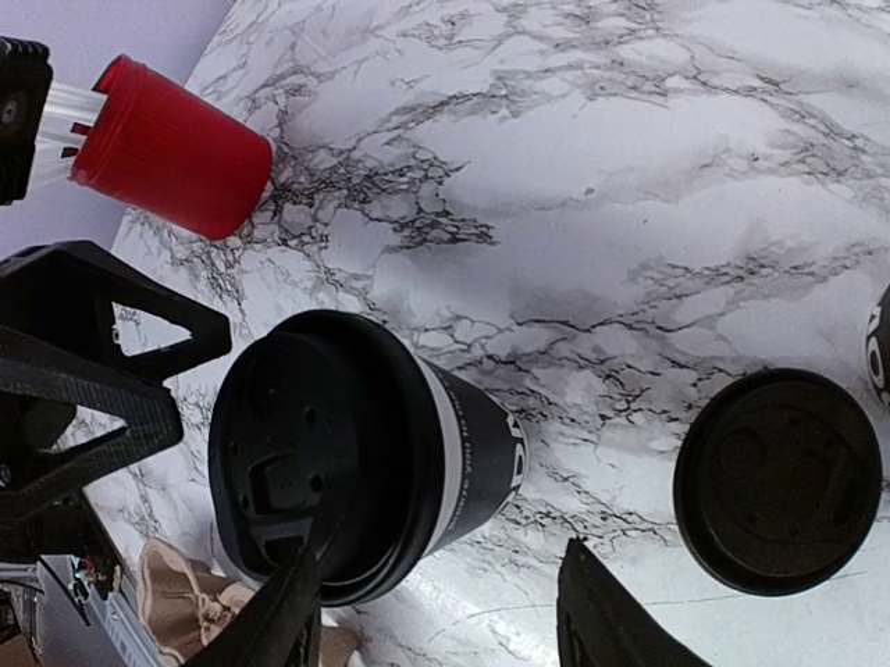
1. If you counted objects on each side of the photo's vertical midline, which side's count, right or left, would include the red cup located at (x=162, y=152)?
Left.
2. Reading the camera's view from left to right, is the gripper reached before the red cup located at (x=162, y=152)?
No.
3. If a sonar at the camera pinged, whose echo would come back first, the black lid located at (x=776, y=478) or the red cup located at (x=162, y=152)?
The black lid.
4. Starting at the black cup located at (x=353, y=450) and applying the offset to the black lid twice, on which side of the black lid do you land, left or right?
Right.
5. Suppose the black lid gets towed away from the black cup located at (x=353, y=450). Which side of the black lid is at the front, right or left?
Right.
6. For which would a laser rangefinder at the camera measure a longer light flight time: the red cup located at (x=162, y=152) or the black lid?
The red cup.
